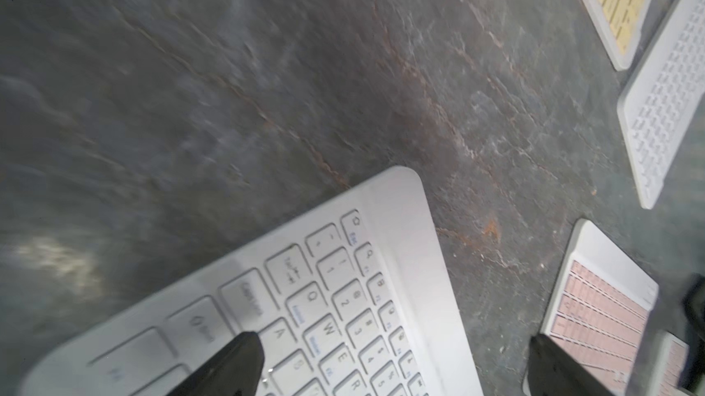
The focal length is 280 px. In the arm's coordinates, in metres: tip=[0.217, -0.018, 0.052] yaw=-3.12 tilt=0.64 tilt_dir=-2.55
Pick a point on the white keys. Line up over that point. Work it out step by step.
White keys: pixel (348, 300)
Where the gripper would land: (344, 296)
Offset right in the picture ≈ 0.001 m
Offset up in the picture ≈ -0.002 m
Picture right, in the arm's axes = (cos(yaw), sin(yaw)) = (cos(-3.12), sin(-3.12)) = (-1.000, -0.022)
Picture up, in the arm's axes = (-sin(yaw), cos(yaw)) = (0.022, -1.000)
Move = offset right * picture right + offset up * picture up = 0.001 * (-1.000, -0.022) + (-0.002) * (0.022, -1.000) = (-0.001, 0.002) m
New position = tip + move = (0.217, -0.018) + (-0.001, 0.002) = (0.216, -0.016) m
Length of the move = sqrt((-0.001)^2 + 0.002^2) = 0.002 m
Lined up already (within 0.02 m)? 0.002 < 0.02, so yes
